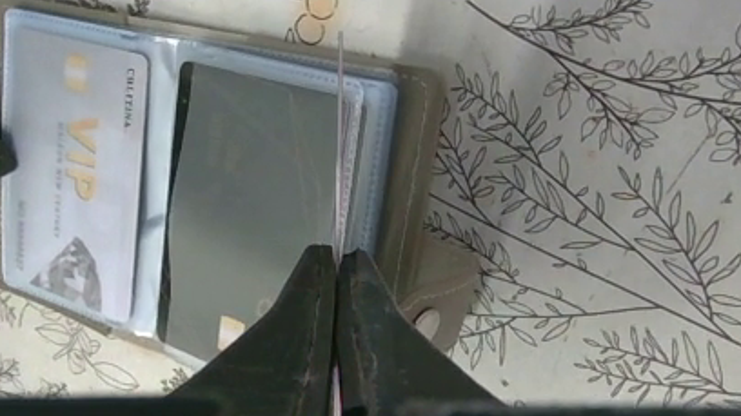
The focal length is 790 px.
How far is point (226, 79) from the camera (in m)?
0.211
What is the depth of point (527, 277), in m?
0.189
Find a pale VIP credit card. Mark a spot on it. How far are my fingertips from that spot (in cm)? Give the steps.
Where the fingertips would meet: pixel (339, 267), depth ~ 14.9 cm
Pale VIP credit card: pixel (77, 84), depth ~ 23.3 cm
Forward = object depth - fingertip depth = 23.3 - 14.9 = 8.4 cm
Right of the fingertips ~ -7.8 cm
Down from the fingertips ~ -4.4 cm
Total distance = sqrt(forward**2 + right**2 + down**2) = sqrt(8.4**2 + (-7.8)**2 + (-4.4)**2) = 12.3 cm
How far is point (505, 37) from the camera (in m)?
0.183
